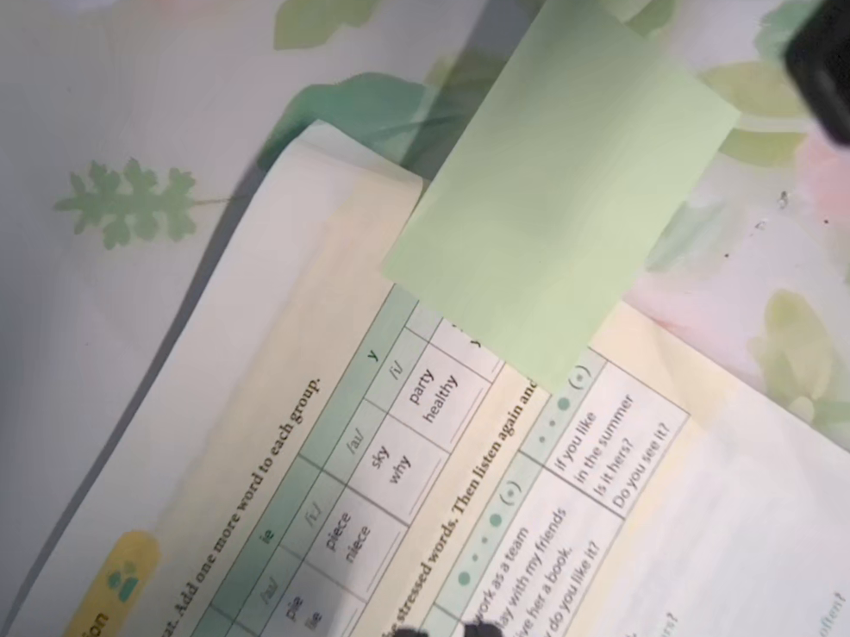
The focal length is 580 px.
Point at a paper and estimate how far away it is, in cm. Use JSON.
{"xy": [593, 138], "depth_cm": 15.2}
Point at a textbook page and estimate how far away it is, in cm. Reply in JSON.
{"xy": [759, 623], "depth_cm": 14.3}
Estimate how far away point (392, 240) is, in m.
0.145
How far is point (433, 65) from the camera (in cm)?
15.1
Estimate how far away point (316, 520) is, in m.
0.141
